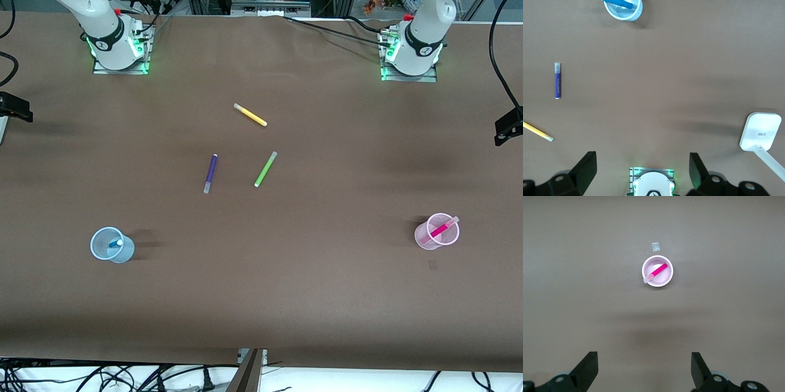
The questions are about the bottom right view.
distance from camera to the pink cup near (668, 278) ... 50.0 cm
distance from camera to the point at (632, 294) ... 56.4 cm
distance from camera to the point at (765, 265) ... 53.7 cm
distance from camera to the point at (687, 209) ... 51.5 cm
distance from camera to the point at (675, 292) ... 55.9 cm
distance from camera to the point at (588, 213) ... 52.5 cm
